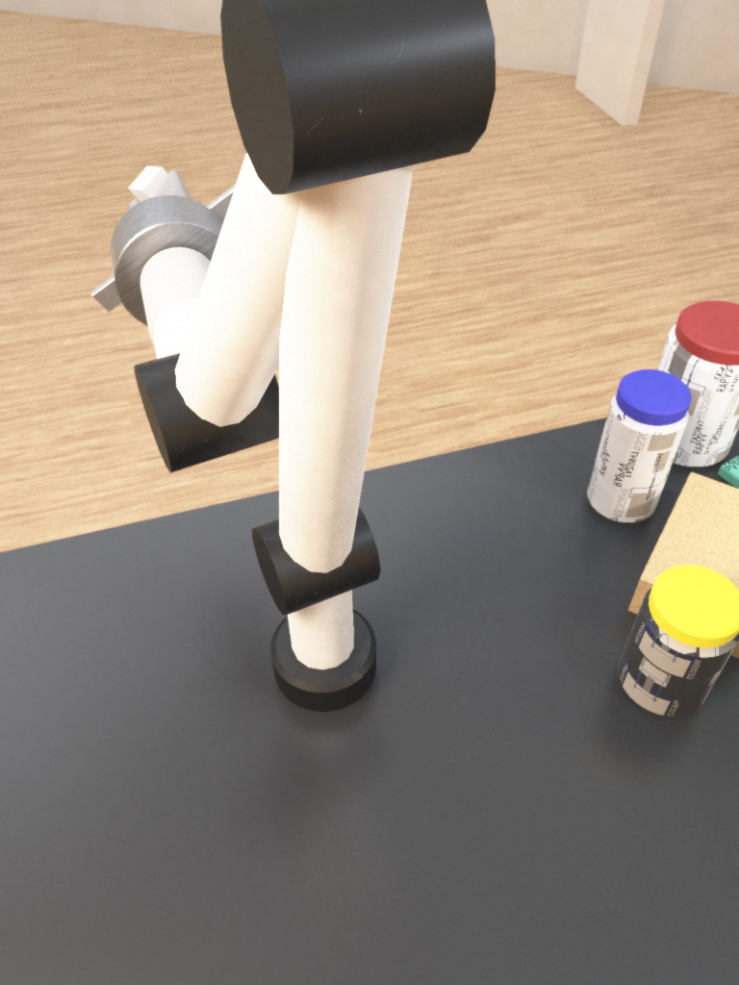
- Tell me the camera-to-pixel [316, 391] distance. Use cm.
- Roughly 34.8 cm.
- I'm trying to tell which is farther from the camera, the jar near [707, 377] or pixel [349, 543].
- The jar near [707, 377] is the more distant one.
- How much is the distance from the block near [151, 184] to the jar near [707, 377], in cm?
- About 46.9 cm.
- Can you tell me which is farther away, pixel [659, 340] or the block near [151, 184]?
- Pixel [659, 340] is further away.
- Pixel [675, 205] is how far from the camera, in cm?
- Roughly 254.8 cm.
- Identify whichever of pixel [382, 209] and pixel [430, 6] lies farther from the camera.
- Pixel [382, 209], it's more distant.
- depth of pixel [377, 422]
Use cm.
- Depth: 187.0 cm.
